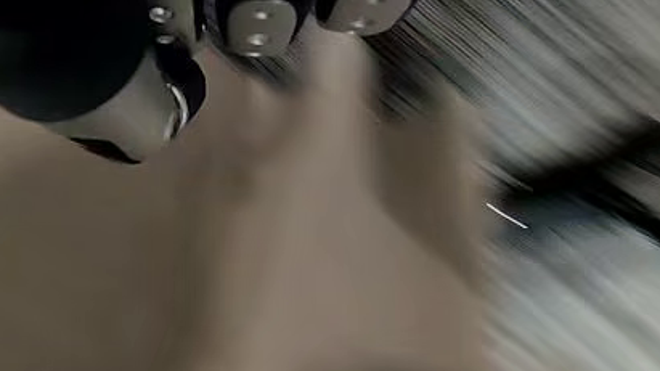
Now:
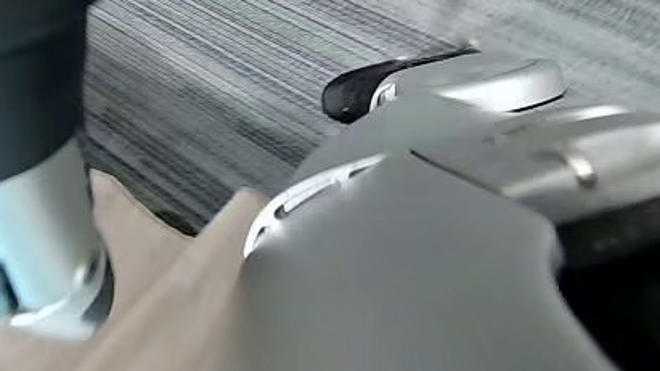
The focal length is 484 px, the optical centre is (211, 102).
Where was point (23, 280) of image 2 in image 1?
on the gripper
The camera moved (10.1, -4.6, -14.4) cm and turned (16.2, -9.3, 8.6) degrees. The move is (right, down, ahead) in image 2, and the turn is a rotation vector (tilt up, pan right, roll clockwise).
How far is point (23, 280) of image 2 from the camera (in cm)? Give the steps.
Match in image 1: it moves with the camera, so can't triangulate
Depth ≈ 8.6 cm
